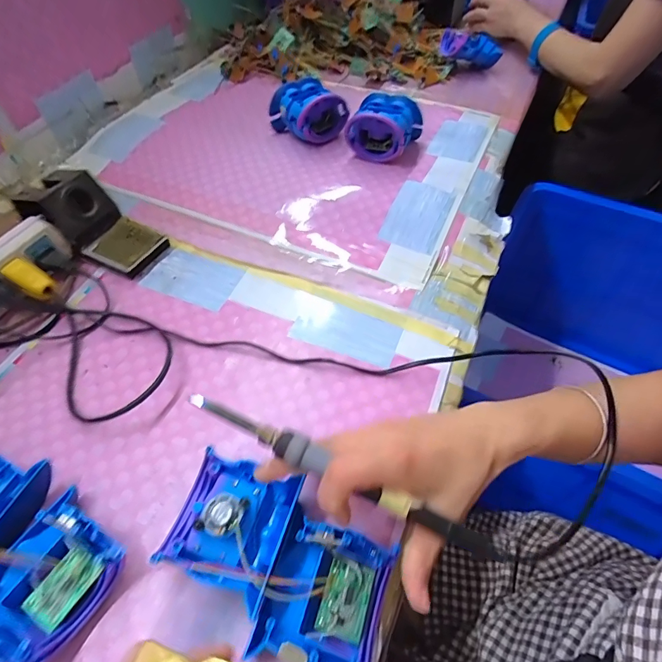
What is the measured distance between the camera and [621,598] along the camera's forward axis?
1.162ft

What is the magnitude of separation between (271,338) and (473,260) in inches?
10.17

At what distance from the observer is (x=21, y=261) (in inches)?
16.74

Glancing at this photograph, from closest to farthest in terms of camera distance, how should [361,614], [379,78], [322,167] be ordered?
[361,614] → [322,167] → [379,78]

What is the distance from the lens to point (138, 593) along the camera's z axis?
29.7 cm

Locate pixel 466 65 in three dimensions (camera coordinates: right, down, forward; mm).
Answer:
(254, -497, 777)

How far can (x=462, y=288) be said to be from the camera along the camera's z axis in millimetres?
469

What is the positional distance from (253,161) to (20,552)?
0.498 metres

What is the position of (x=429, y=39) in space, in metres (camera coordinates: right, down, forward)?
(0.181, -0.536, 0.764)

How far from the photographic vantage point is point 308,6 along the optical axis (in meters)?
0.743

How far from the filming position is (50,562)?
28.5cm

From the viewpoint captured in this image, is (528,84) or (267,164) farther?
(528,84)

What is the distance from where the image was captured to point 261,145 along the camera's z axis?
0.609 m

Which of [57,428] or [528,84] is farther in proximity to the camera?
[528,84]

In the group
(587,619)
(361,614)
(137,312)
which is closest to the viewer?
(361,614)

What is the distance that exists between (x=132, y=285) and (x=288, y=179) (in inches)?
9.46

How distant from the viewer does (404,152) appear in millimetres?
581

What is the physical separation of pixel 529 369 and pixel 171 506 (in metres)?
0.821

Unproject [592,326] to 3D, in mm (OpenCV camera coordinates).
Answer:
(541, -8, 858)

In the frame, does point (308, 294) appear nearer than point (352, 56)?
Yes

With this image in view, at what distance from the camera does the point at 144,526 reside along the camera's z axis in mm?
321

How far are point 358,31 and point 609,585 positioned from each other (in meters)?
0.879

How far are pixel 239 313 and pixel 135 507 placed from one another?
0.667ft
